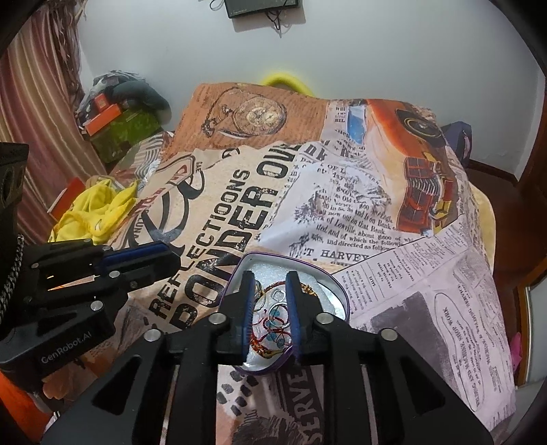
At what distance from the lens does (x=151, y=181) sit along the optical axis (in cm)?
47.3

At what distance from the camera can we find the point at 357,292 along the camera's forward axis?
0.547ft

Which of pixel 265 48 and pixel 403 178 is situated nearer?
pixel 403 178

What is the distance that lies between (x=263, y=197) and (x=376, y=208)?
5.29 inches

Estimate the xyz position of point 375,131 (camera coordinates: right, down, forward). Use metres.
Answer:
(0.253, -0.221, 0.408)

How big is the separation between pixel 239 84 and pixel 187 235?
0.527 metres

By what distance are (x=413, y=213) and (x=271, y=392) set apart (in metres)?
0.257

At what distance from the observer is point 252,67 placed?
1.024 m

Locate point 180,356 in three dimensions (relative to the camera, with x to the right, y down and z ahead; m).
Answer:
(-0.032, 0.048, 0.062)

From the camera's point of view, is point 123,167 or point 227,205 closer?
point 227,205

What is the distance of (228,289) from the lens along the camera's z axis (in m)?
0.162

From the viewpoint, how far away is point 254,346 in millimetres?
137

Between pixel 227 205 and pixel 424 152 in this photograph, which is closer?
pixel 227 205

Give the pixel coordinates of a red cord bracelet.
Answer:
(263, 341)

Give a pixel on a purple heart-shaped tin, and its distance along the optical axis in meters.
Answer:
[337, 288], 0.145 meters

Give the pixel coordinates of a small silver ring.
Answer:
(278,293)

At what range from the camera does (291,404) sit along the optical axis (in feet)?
0.372

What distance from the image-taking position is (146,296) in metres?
0.189

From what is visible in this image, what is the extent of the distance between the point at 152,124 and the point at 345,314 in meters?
1.810

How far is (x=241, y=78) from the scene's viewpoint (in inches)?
43.01
